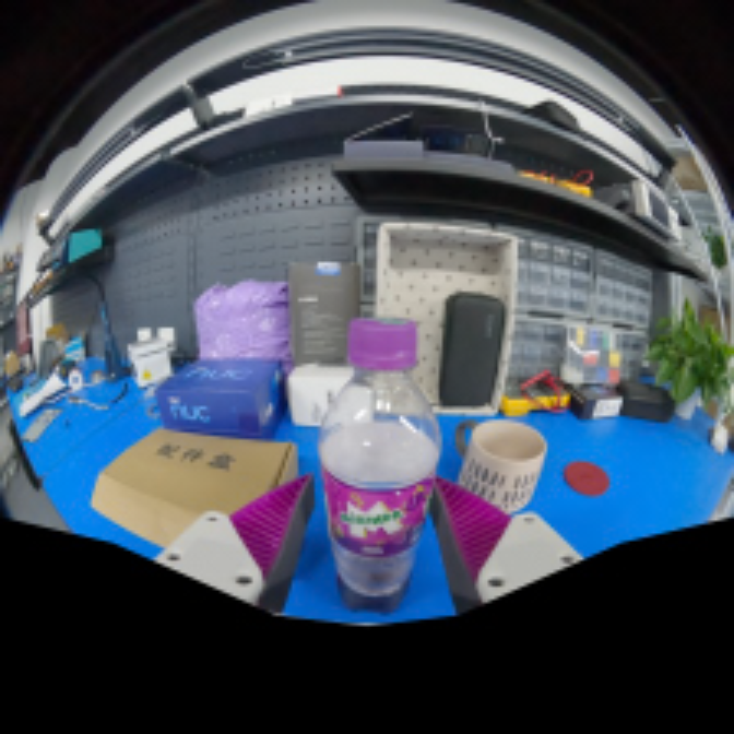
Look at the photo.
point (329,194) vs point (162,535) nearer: point (162,535)
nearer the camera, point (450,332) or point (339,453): point (339,453)
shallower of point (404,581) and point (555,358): point (404,581)
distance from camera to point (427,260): 52 cm
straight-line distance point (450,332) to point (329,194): 50 cm
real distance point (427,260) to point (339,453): 49 cm
